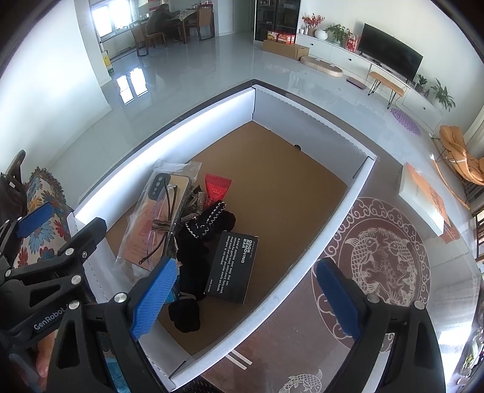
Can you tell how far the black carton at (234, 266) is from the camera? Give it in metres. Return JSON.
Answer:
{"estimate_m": 0.204}
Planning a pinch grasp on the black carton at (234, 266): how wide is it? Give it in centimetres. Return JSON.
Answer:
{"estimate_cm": 4.5}
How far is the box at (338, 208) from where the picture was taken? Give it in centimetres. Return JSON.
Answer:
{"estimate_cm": 18.5}
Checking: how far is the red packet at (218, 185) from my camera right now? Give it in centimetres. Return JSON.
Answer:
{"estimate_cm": 23.4}
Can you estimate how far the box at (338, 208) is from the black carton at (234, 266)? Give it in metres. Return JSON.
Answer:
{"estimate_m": 0.132}
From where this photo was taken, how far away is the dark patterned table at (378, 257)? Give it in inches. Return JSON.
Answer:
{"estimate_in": 9.5}
